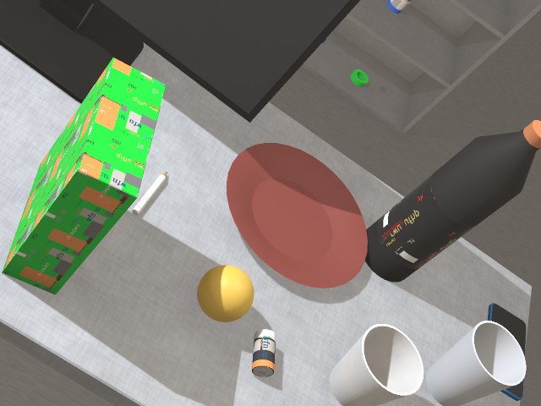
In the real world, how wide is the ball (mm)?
64
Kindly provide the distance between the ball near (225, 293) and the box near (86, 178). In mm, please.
269
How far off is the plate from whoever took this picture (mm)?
1343
